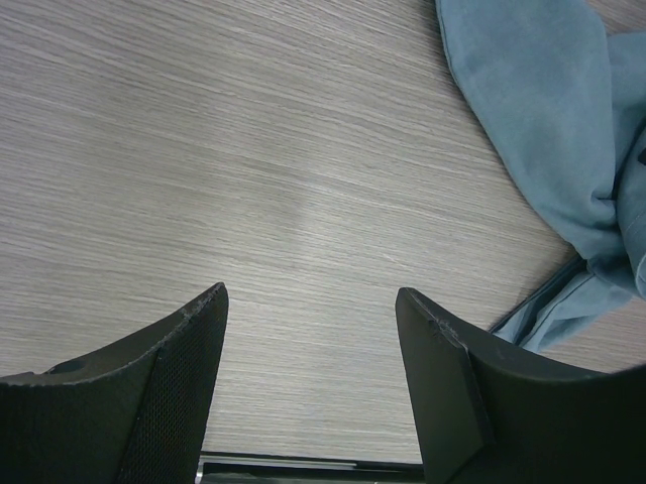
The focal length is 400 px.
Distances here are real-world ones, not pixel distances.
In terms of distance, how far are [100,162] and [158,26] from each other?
0.301 feet

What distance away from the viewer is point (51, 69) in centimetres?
23.3

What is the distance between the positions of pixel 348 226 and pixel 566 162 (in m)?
0.17

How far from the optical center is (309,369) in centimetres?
31.6

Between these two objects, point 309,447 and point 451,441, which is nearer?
point 451,441

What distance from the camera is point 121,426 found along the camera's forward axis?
67 mm

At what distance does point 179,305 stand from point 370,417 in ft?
0.62

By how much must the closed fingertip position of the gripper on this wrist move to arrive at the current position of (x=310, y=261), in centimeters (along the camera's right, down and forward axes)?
(-0.7, -0.5, 14.7)

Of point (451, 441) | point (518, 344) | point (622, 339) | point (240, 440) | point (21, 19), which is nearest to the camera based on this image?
point (451, 441)

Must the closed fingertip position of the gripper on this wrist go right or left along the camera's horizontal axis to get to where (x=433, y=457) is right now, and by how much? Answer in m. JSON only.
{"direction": "right", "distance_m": 0.032}

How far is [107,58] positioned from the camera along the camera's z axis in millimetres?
238

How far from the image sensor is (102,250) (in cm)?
26.2

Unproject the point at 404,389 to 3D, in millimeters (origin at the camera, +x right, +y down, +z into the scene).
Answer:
(69, 126, 341)

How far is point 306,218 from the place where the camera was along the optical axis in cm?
28.8

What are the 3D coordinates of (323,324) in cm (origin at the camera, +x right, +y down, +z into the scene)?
(0.0, 6.2, 31.0)

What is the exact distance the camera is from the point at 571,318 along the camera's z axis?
34.2cm

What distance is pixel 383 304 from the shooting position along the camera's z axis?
1.043ft

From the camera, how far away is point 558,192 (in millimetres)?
302

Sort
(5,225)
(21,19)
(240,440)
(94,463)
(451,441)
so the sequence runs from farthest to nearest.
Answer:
(240,440) → (5,225) → (21,19) → (451,441) → (94,463)

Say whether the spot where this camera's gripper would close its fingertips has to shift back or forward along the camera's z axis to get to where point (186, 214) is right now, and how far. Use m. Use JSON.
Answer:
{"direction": "forward", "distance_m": 0.119}

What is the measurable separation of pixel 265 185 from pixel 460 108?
157 mm

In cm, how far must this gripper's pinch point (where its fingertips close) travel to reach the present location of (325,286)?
15.5

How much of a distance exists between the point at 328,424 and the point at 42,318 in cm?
22.8

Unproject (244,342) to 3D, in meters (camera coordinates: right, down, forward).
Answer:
(-0.060, 0.074, 0.299)

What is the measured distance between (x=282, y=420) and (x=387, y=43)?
0.30 m

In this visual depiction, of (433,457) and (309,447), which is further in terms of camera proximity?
(309,447)

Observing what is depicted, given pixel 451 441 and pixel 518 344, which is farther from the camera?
pixel 518 344
